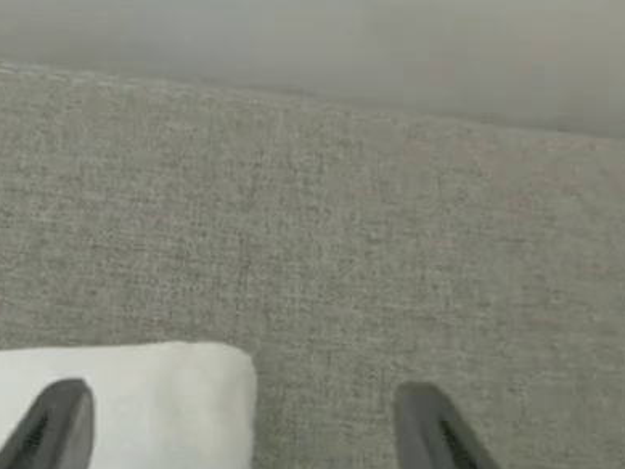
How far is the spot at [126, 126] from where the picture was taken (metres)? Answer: 0.185
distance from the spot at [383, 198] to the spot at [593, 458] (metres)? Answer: 0.071
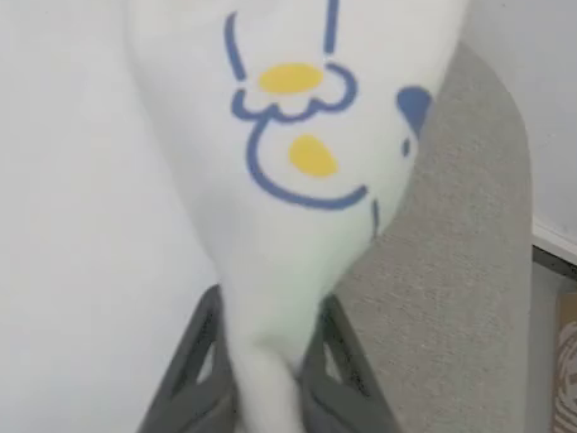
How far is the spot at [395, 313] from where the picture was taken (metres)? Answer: 0.299
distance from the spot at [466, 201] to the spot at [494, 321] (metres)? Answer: 0.067
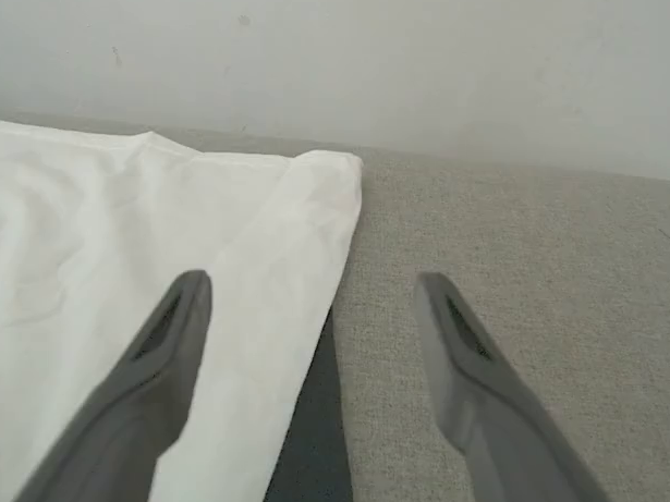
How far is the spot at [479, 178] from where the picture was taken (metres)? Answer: 0.390
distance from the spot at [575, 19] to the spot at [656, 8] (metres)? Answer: 0.063
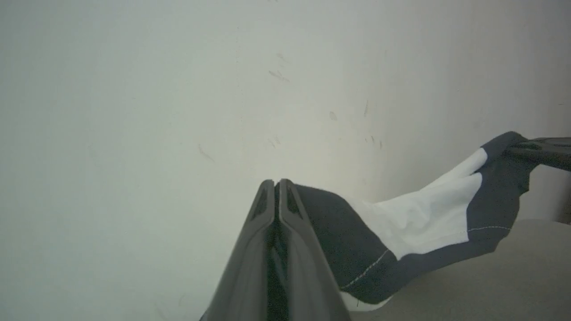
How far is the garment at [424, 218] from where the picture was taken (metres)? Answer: 0.185
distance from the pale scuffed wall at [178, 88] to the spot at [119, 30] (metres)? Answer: 0.086
